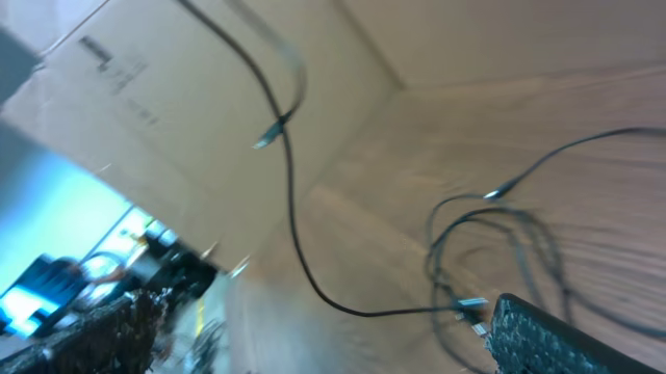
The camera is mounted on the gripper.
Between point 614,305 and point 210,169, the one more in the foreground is point 614,305.
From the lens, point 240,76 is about 879 mm away.
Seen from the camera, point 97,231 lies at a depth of 3384 mm.
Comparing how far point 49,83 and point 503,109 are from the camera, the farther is point 49,83.
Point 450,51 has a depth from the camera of 734 mm.
